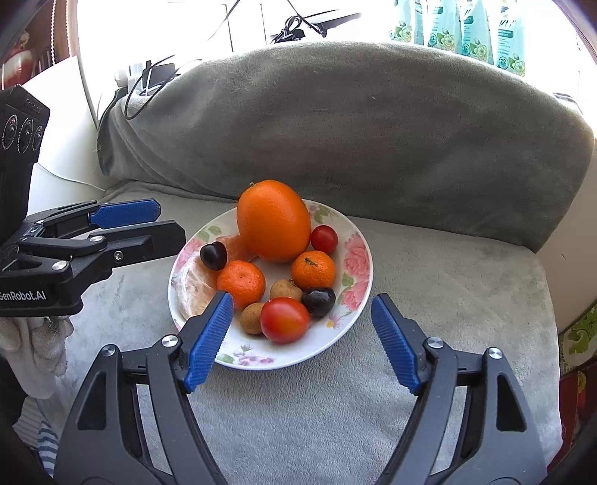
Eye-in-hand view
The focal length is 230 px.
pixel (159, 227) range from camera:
4 inches.
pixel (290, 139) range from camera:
9 inches.
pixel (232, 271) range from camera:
7 inches.
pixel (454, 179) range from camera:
7 inches.
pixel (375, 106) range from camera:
7 inches.
